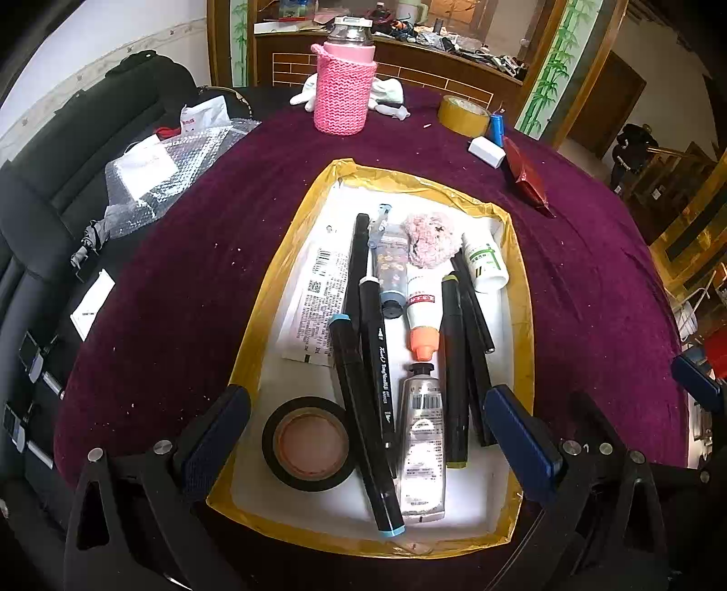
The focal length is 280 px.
Prompt: Please tell me the depth of the point at (462, 217) as seen from the camera.
Response: 10.2 in

Prompt: Which is the far one, the orange-capped tube at (423, 318) or the white block at (487, 152)?
Response: The white block

Prompt: Is the flat white packet at (314, 305) less than 6 in from the camera? Answer yes or no.
Response: No

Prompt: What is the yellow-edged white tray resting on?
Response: The tray is resting on a table covered with a dark purple cloth.

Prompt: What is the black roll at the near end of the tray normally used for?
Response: taping or wrapping things

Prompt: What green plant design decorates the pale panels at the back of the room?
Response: bamboo

Prompt: Please identify which of the yellow tape roll at (464, 116) and the small white bottle at (486, 264) is nearest the camera.
Response: The small white bottle

